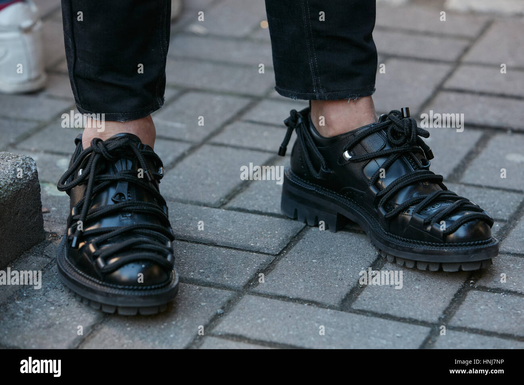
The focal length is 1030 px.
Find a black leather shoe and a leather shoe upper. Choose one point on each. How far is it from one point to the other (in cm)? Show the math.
Black leather shoe: pixel (384, 193), depth ≈ 129.0 cm
Leather shoe upper: pixel (118, 213), depth ≈ 122.1 cm
Gap in the image plane ≈ 32.4 cm
Depth gap = 129.0 - 122.1 = 6.9 cm
Distance = √(gap in the image plane² + depth gap²) = √(32.4² + 6.9²) = 33.1 cm
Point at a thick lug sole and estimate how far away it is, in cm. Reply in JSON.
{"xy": [387, 243], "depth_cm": 128.8}
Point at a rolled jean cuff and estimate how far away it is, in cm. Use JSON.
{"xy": [328, 95], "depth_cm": 132.6}
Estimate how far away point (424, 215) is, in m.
1.26
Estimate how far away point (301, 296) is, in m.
1.23
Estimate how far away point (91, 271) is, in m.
1.18
